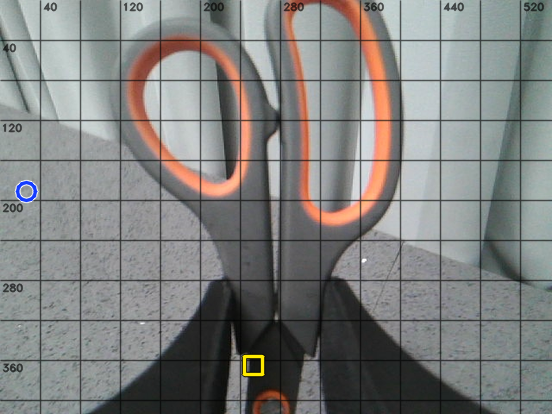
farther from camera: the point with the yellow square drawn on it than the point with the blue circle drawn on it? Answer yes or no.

No

